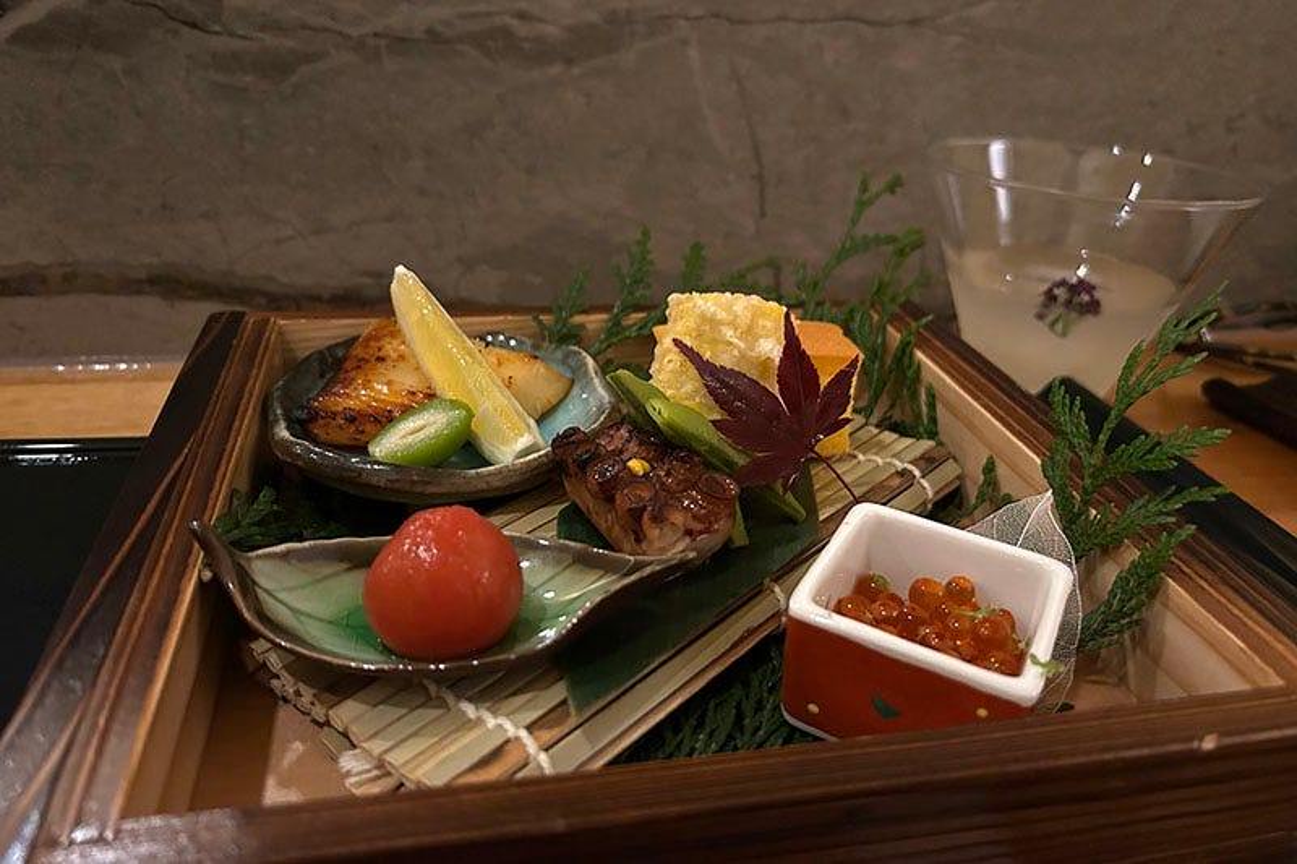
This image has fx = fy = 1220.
camera distance difference the glass cup located at column 1075, row 248 vs the pine sprig located at column 1119, row 464 ... 11.1 cm
farther object (the bamboo mat | the point at column 782, row 412) ... the point at column 782, row 412
greater camera distance (the point at column 1278, row 279, the orange patterned dish located at column 895, row 663) ... the point at column 1278, row 279
depth reading for the speckled ceramic plate located at column 346, row 639 ... 29.3 cm
the glass cup located at column 1075, row 248 to the pine sprig located at column 1119, row 464 dist ... 13.6 cm
